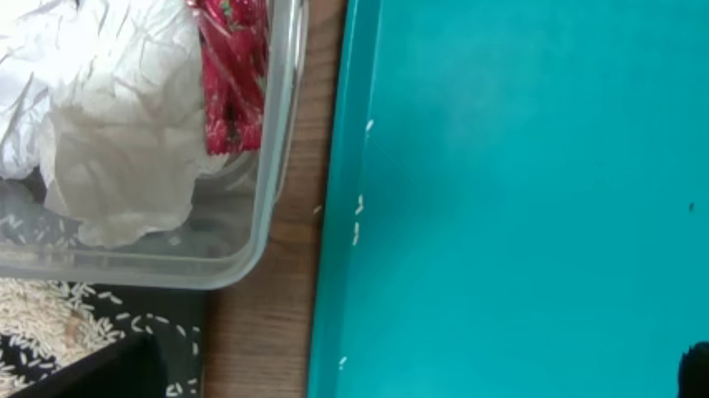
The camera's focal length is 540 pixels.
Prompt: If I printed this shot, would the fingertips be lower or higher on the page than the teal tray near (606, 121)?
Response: lower

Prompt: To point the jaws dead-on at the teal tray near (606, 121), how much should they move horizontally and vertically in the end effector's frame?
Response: right: 102 mm; down: 34 mm

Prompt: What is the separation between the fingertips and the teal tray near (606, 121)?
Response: 237 mm

